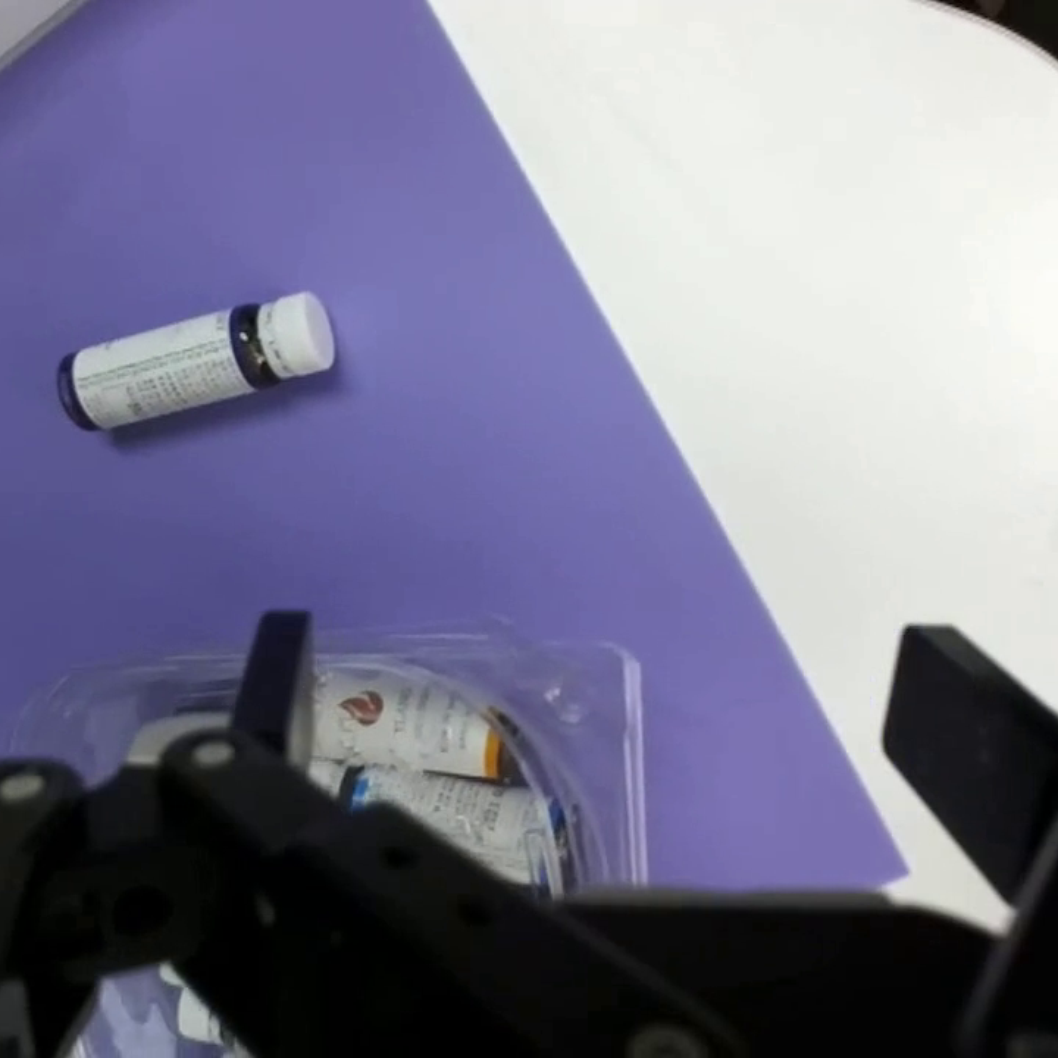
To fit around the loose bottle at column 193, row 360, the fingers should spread 24 mm.
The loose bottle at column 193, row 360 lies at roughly 297 mm from the camera.
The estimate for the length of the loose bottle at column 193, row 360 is 81 mm.
